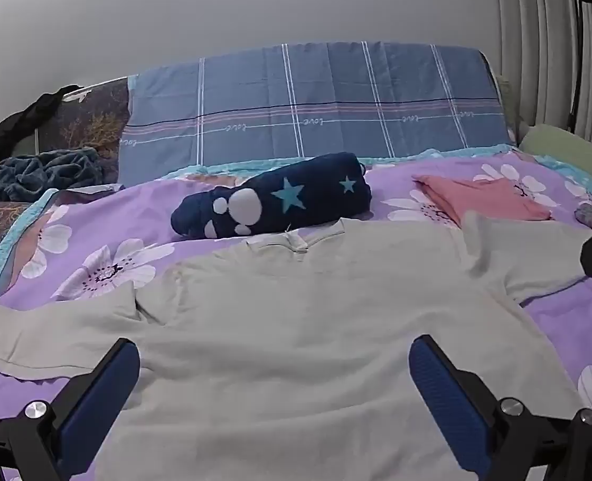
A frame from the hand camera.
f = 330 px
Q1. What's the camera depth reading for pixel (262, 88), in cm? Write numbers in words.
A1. one hundred two centimetres

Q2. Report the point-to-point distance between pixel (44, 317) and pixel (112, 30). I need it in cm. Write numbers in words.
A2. one hundred twenty-eight centimetres

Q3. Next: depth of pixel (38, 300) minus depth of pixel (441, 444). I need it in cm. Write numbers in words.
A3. twenty-two centimetres

